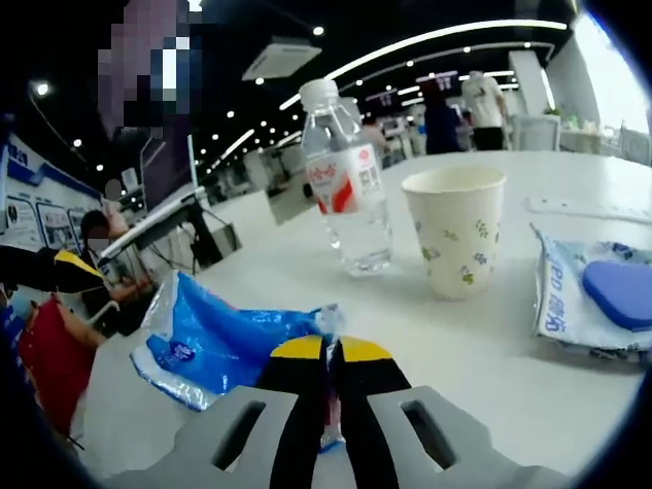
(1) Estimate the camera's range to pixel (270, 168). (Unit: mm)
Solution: 4483 millimeters
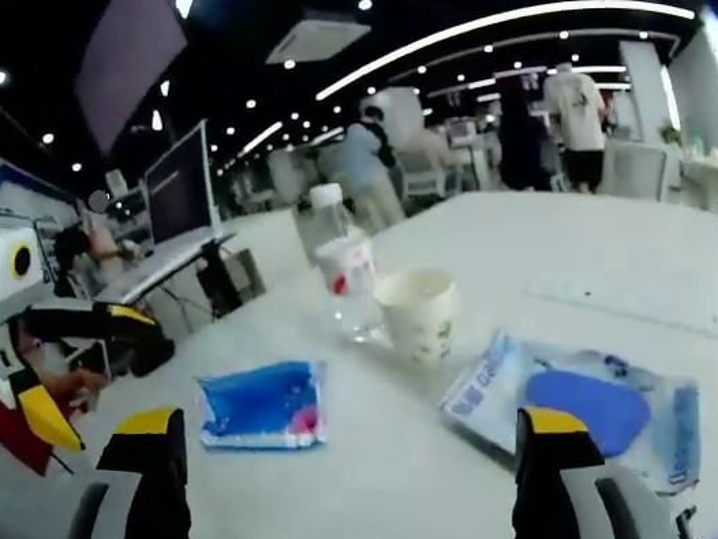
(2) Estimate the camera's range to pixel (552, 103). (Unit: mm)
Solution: 1673 millimeters
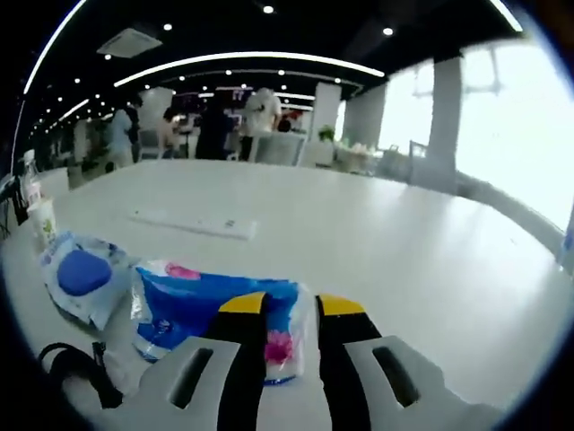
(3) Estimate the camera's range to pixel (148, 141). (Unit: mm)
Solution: 2063 millimeters
